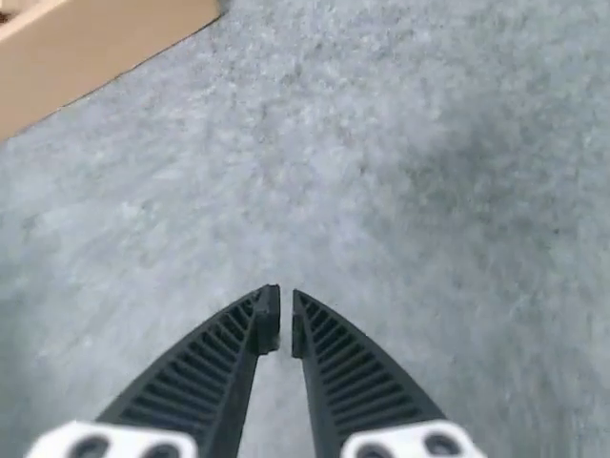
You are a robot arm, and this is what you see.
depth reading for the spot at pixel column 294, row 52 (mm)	259
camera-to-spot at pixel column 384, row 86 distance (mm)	249
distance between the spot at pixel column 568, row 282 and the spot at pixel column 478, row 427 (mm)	88
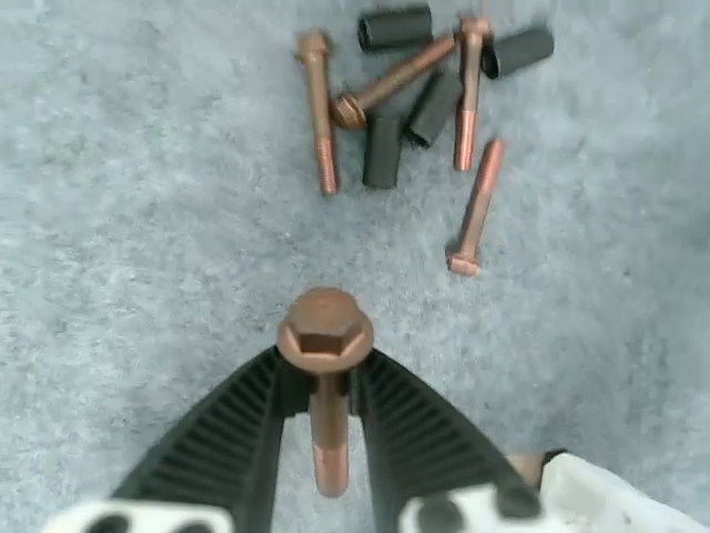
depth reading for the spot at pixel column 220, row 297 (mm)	257
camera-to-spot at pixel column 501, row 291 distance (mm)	292
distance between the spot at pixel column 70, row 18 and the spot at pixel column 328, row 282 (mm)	174
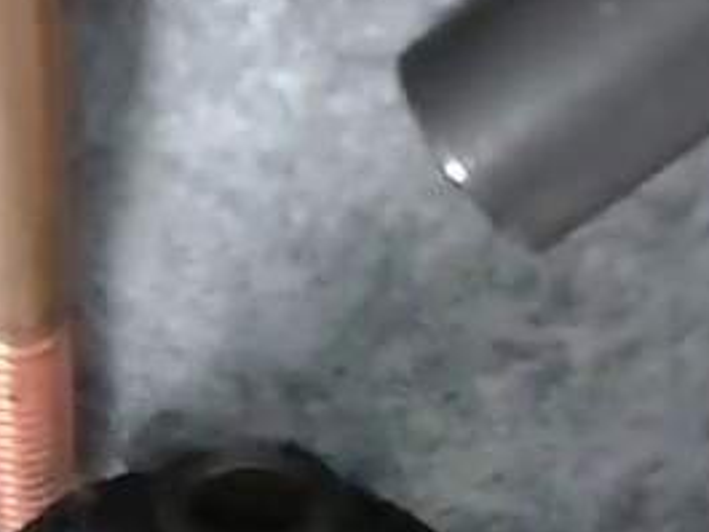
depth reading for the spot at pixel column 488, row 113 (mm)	80
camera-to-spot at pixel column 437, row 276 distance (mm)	105
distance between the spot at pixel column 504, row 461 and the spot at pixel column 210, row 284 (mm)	34
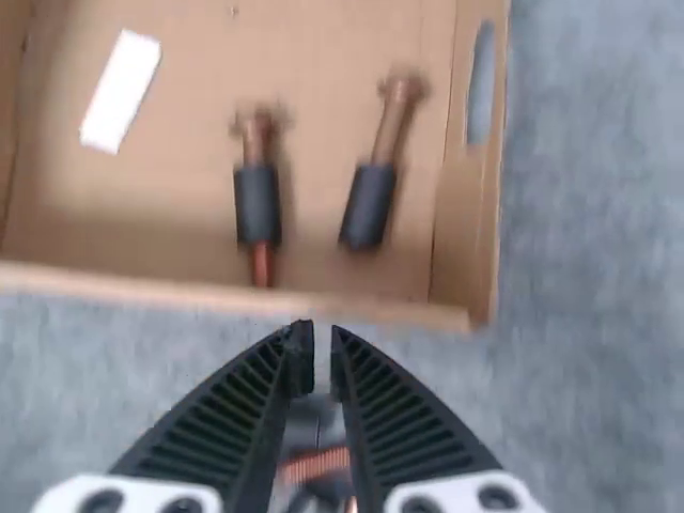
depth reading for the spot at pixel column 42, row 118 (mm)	206
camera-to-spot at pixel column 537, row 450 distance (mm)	200
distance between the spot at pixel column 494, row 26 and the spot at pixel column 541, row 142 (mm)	68
